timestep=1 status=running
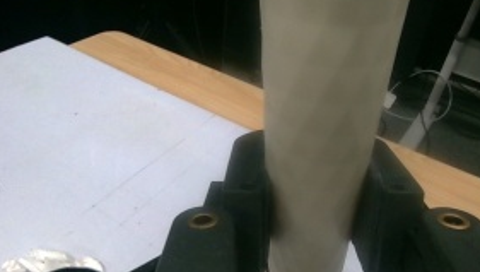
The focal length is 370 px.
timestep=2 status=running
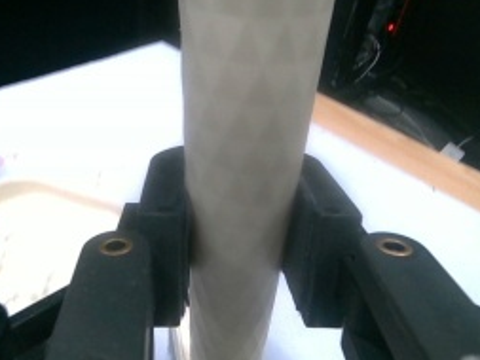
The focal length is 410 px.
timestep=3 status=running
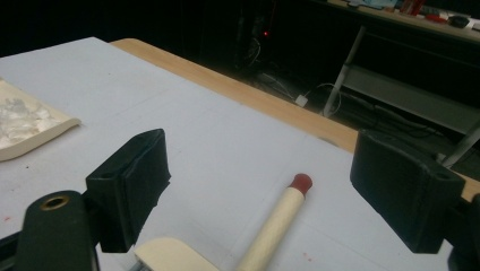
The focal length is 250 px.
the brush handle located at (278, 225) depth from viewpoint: 23.1 cm.
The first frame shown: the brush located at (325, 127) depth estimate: 7.0 cm.
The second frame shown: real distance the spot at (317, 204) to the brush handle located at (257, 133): 2.0 cm.
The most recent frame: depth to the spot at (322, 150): 35.5 cm.
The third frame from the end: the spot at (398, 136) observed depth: 148.1 cm.
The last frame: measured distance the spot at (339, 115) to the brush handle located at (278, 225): 168.5 cm.
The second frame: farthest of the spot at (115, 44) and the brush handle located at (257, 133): The spot at (115, 44).
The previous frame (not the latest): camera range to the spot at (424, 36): 183.6 cm.
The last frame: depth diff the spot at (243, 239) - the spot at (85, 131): -8.1 cm.
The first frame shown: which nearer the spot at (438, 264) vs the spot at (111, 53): The spot at (438, 264).
